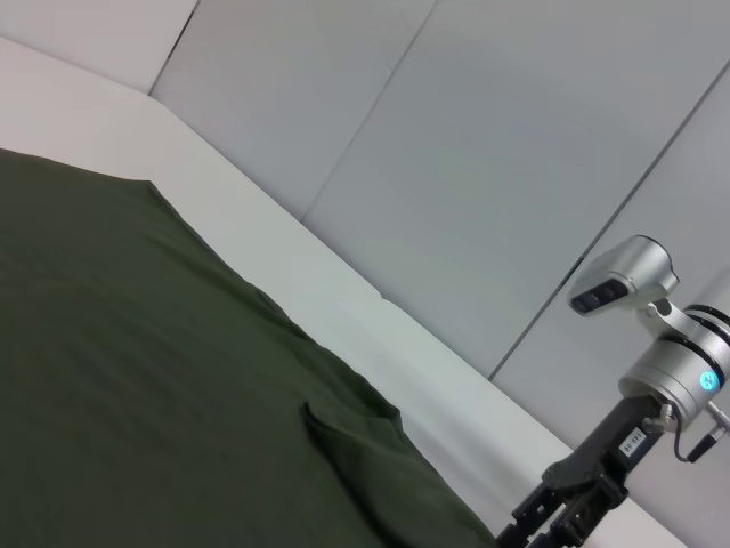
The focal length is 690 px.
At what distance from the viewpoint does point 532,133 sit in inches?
34.86

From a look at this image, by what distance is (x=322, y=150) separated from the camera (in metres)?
1.03

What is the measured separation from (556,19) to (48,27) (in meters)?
0.69

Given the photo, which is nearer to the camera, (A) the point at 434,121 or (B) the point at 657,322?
(B) the point at 657,322

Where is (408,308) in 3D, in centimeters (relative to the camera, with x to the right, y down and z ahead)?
(7.2, 4.2, 96.0)

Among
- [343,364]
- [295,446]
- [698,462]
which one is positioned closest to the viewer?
[295,446]

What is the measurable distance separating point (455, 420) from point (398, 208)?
36.2 cm

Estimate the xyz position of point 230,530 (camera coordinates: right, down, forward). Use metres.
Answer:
(-0.067, 0.134, 0.371)

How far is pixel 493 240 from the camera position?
90.7 cm

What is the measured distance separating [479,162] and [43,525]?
2.387 feet

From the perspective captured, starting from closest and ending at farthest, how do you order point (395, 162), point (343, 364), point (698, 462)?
point (343, 364) → point (698, 462) → point (395, 162)

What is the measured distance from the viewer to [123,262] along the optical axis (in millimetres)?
577

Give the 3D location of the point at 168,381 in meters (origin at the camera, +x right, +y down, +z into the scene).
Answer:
(-0.124, 0.068, 0.460)

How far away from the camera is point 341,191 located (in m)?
1.01

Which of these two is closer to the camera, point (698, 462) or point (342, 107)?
point (698, 462)

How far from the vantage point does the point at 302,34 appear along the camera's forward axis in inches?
41.08

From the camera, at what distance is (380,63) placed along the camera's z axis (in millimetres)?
986

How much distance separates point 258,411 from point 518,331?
48.5 cm

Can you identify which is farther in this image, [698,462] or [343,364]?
[698,462]

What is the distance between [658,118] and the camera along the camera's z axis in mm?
817

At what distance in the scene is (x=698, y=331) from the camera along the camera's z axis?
0.55m

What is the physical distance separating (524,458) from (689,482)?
222 mm

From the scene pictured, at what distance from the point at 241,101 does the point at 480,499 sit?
2.451 ft
